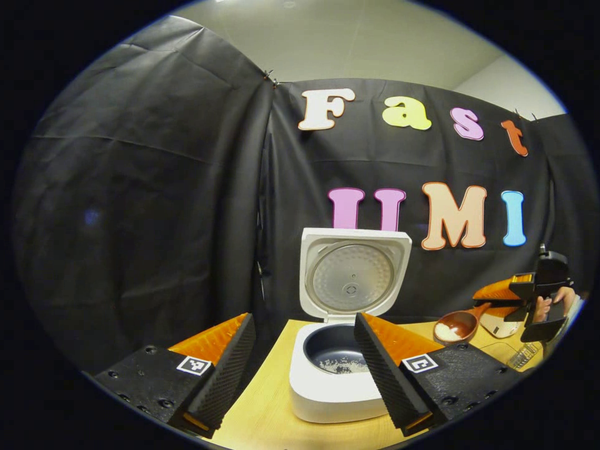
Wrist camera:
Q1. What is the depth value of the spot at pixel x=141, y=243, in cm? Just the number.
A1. 33.6

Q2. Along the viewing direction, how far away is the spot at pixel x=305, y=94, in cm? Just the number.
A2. 83.3

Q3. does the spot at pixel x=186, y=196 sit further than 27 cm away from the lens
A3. yes

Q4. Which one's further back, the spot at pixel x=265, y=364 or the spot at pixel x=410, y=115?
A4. spot at pixel x=410, y=115

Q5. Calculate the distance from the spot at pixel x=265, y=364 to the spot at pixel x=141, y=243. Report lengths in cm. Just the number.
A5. 45.9

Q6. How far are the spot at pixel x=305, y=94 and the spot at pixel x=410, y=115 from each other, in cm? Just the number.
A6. 53.9

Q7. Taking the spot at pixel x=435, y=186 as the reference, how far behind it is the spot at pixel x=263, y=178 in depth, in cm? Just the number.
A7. 17.5

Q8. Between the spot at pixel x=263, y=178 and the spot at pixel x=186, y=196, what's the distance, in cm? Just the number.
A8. 39.6

